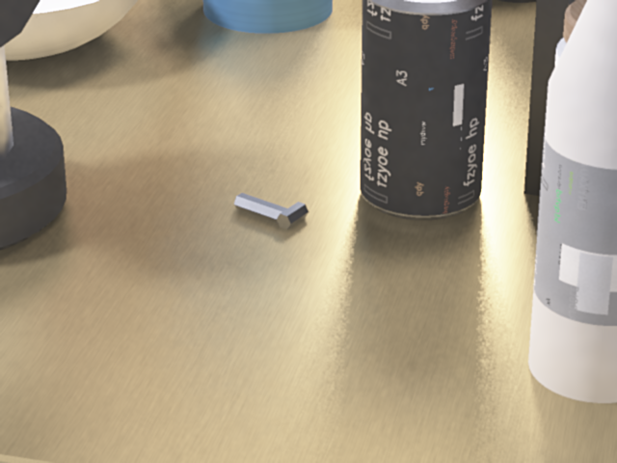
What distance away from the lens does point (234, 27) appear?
113.1cm

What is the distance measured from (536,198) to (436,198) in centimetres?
6.5

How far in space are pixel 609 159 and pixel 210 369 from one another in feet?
0.679

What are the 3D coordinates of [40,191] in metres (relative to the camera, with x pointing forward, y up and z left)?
(0.877, 0.020, 0.137)

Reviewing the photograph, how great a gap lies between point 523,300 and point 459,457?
0.133 m

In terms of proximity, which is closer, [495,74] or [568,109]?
[568,109]

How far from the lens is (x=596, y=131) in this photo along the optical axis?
2.278 ft

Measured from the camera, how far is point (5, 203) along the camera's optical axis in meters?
0.860

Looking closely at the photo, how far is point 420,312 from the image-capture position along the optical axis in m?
0.822

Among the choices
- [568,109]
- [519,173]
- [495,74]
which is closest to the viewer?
[568,109]

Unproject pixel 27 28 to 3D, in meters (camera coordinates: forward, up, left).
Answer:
(1.030, 0.122, 0.169)

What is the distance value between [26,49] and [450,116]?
30.9cm

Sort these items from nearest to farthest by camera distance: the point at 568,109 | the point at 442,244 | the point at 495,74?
the point at 568,109 < the point at 442,244 < the point at 495,74

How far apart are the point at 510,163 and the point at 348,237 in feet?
0.412

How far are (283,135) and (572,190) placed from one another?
0.308 meters

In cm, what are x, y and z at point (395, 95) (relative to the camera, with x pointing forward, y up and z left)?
(86.7, 6.9, -4.4)

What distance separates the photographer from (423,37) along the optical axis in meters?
0.847

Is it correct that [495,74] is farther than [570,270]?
Yes

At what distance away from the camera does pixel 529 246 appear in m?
0.878

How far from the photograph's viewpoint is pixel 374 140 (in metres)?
0.889

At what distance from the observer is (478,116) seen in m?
0.884

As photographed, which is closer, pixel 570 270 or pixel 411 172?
pixel 570 270

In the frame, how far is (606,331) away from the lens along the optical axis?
2.417 feet
